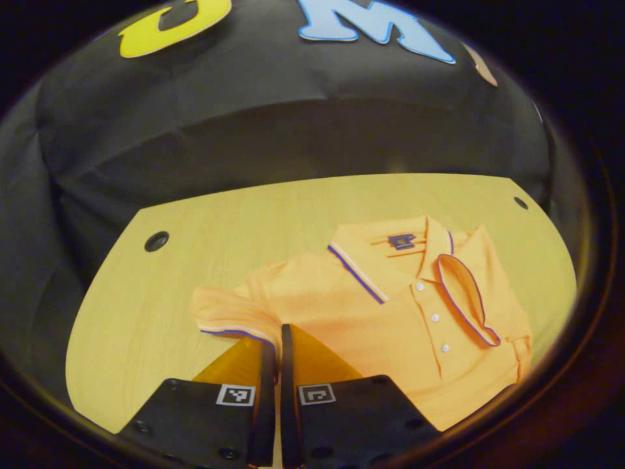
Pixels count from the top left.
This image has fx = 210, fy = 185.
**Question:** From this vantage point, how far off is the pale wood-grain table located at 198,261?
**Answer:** 26.6 cm, roughly.

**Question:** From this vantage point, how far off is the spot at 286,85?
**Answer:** 29.6 cm, roughly.

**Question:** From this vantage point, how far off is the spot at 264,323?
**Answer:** 14.2 cm, roughly.

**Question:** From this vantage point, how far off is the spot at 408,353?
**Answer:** 16.0 cm, roughly.

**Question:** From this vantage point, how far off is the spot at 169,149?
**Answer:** 33.8 cm, roughly.

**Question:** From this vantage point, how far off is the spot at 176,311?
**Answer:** 20.2 cm, roughly.

